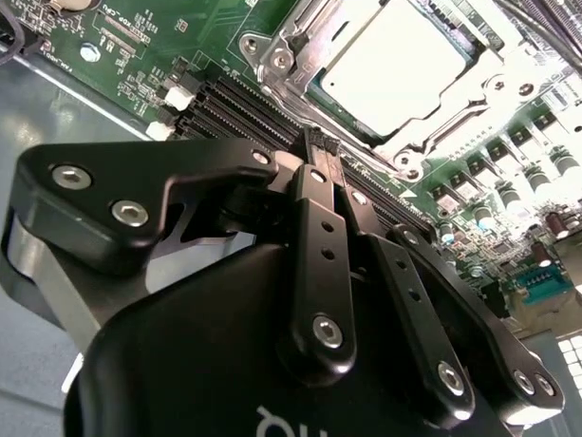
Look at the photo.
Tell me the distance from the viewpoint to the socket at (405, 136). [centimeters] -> About 16.4 cm.
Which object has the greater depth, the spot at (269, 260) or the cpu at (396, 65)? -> The cpu at (396, 65).
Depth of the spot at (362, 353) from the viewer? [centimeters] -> About 7.9 cm.
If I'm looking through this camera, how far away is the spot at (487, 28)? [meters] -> About 0.136 m.
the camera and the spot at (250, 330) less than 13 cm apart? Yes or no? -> Yes.
